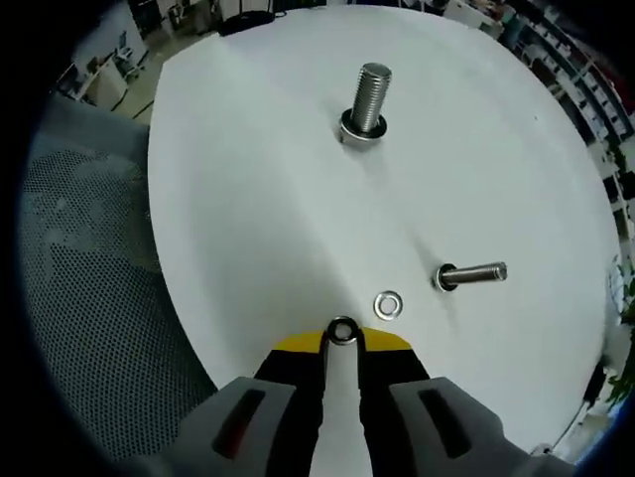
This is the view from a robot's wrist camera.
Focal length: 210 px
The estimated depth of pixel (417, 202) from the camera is 14.6 centimeters.
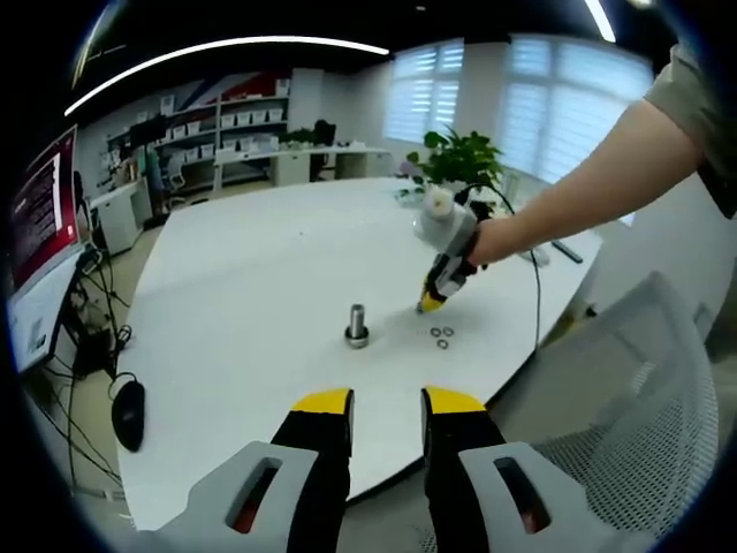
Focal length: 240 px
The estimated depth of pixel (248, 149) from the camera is 402.5 centimeters.
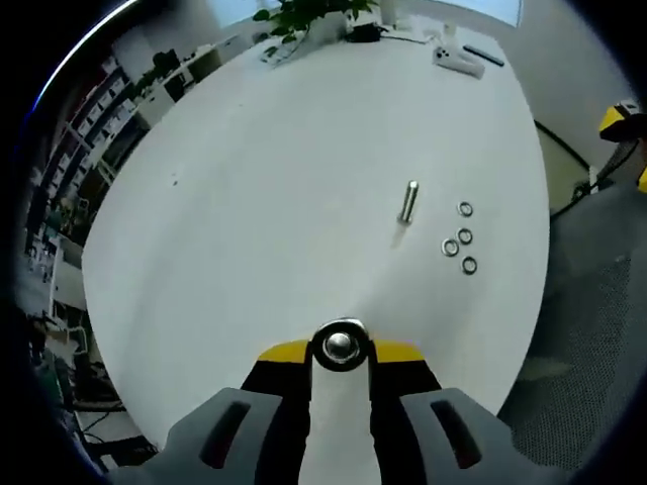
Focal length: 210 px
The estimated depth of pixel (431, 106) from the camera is 28.1 centimeters.
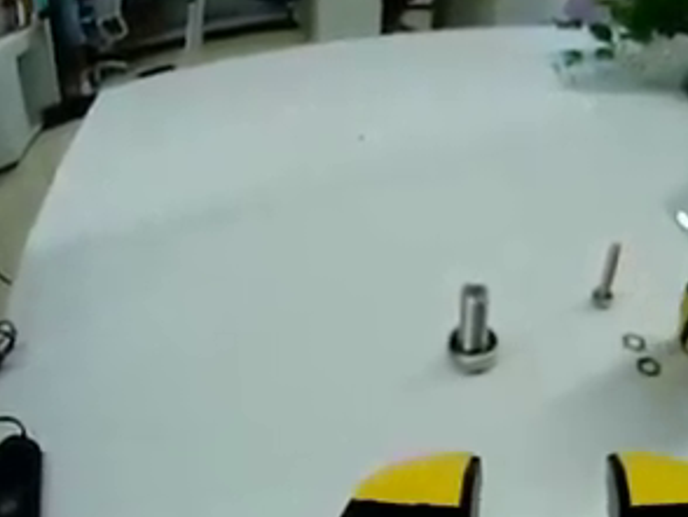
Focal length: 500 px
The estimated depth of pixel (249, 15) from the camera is 475.3 centimeters.
